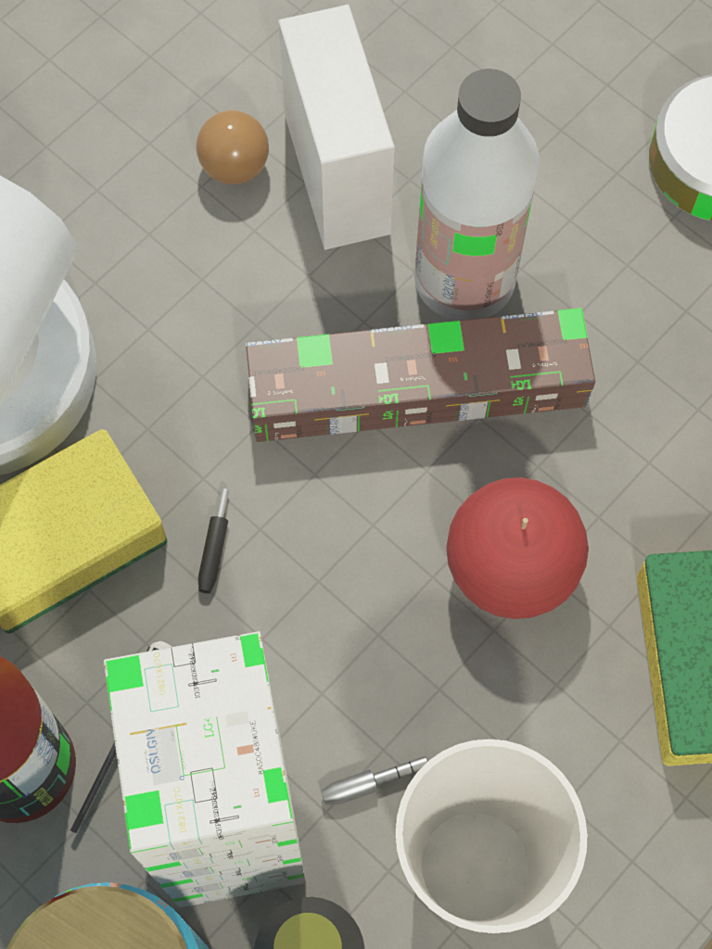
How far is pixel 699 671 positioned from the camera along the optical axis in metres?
0.840

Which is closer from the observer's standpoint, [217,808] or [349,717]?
[217,808]

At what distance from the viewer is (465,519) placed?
845 millimetres

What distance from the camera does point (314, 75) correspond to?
0.894 m

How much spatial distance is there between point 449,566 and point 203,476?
15.1 cm

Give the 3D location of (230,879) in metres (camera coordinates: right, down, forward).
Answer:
(-0.059, 0.190, 0.771)

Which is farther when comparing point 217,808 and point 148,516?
point 148,516

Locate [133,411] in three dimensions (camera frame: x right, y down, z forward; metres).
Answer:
(-0.125, -0.036, 0.927)

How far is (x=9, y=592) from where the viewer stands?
2.799 feet

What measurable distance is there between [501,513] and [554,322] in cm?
13.2

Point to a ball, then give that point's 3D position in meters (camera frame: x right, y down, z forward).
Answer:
(232,146), at (-0.071, -0.188, 0.943)

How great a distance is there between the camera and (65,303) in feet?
2.994

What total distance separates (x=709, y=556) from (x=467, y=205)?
8.80 inches

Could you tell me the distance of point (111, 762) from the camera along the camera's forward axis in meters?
0.848

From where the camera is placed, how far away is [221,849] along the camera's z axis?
0.682 meters

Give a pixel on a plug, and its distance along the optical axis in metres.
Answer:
[213, 547], 0.888 metres

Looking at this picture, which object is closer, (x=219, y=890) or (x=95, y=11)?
(x=219, y=890)

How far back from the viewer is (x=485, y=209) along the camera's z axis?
0.829 metres

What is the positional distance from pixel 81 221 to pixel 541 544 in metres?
0.346
